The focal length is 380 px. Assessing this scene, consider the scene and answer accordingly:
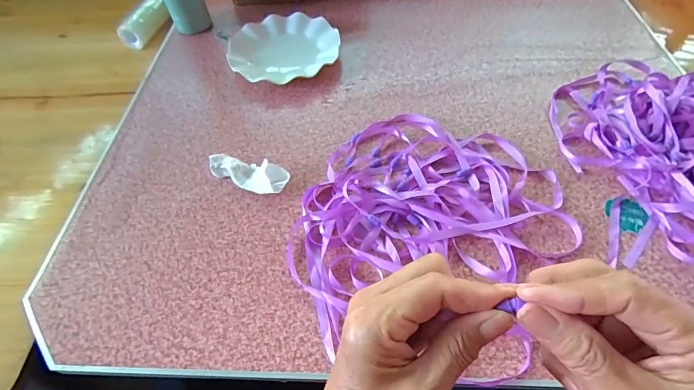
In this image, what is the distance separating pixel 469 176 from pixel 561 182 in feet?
0.36

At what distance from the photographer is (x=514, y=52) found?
23.93 inches

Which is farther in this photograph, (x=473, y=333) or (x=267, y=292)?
(x=267, y=292)

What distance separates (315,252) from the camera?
41.9cm

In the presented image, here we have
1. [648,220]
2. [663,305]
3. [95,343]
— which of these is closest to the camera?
[663,305]

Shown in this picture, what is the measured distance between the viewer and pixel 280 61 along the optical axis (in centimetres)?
62.2

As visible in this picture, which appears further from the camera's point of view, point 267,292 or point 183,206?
point 183,206

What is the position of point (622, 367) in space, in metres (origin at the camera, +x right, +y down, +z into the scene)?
(0.127, 0.080, 0.175)

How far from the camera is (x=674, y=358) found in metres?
0.17

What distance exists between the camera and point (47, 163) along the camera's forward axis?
0.55m

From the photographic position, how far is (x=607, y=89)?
1.691 ft

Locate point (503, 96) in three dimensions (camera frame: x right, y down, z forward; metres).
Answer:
(0.229, -0.144, 0.550)

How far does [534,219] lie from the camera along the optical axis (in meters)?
0.43

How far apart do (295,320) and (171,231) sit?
18.8cm

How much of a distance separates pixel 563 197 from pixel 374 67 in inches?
13.32

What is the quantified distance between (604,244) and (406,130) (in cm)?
26.7

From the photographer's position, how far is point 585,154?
0.48m

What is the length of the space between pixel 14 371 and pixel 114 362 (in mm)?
119

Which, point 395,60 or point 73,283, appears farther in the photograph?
point 395,60

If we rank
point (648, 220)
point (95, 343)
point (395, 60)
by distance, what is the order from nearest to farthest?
1. point (95, 343)
2. point (648, 220)
3. point (395, 60)

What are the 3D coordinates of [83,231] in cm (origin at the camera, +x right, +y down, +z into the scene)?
(-31.4, 4.3, 44.5)

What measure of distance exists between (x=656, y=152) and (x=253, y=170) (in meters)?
0.49

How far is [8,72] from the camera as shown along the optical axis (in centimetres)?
65.7
